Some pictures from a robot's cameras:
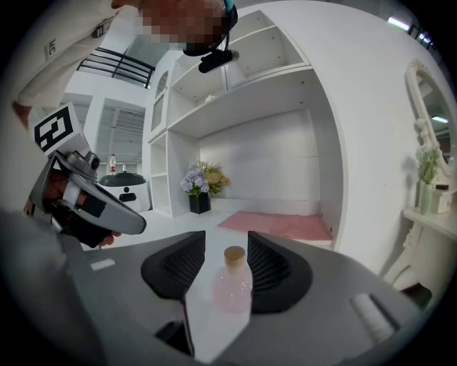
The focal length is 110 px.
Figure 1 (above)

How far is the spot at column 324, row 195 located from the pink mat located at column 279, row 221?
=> 21.0 cm
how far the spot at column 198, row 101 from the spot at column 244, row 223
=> 88.7 cm
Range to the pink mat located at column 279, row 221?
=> 38.5 cm
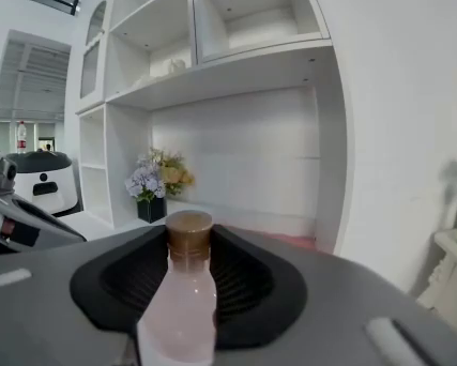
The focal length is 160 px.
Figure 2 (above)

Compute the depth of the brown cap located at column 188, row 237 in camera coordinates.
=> 10.1 cm
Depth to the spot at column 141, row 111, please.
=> 60.6 cm
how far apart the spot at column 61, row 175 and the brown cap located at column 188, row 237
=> 124.7 cm
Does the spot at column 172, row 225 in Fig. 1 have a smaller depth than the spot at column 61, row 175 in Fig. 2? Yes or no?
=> Yes
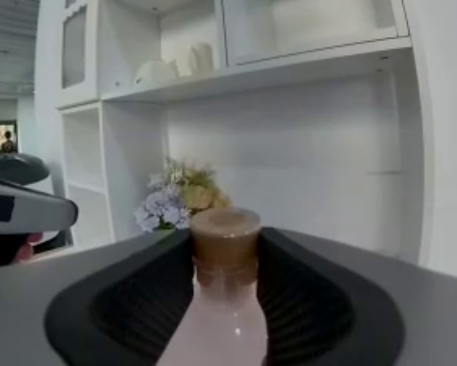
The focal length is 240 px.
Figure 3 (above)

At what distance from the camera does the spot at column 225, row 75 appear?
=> 39.5 cm
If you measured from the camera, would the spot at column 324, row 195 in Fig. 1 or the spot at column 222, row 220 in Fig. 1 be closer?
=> The spot at column 324, row 195 in Fig. 1
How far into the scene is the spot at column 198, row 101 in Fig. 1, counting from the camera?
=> 71.1 cm
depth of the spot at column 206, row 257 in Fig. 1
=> 24.2 cm
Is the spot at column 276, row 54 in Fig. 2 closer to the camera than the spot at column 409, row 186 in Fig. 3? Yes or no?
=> Yes
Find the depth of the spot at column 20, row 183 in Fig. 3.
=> 95.6 cm
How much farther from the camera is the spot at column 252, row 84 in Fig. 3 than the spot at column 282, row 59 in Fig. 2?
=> 22.2 cm
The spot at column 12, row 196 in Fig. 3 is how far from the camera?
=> 14.8 cm
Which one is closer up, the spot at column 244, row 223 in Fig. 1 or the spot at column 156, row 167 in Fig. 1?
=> The spot at column 244, row 223 in Fig. 1
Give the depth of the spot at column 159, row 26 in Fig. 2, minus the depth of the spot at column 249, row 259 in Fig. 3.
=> 29.4 cm
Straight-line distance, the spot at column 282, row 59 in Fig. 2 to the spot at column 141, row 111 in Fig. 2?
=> 61.1 cm
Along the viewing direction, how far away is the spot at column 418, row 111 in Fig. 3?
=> 28.4 cm
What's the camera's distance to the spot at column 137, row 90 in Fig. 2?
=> 38.1 cm
